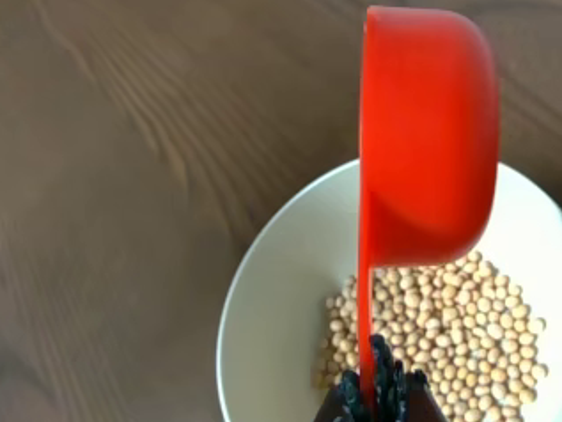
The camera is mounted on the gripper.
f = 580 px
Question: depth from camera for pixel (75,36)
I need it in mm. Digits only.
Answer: 700

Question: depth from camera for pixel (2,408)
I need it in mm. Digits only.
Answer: 476

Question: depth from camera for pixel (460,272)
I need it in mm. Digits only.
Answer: 292

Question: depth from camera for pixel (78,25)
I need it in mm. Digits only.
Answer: 710

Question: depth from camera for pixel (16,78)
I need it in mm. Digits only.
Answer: 719

